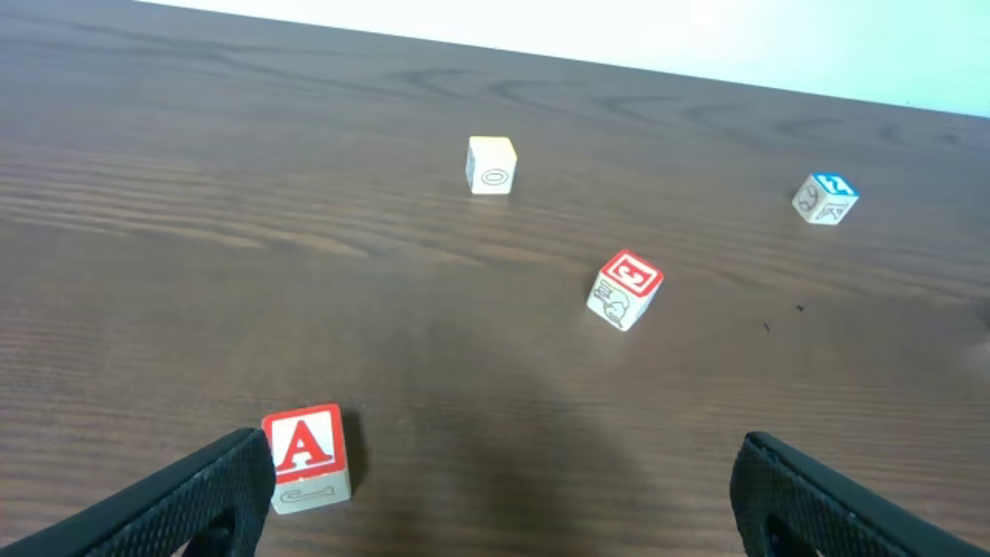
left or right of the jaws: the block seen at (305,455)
Left.
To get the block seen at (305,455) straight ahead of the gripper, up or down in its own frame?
Down.
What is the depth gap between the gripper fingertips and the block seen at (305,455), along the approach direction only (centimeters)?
~7.2 centimetres.
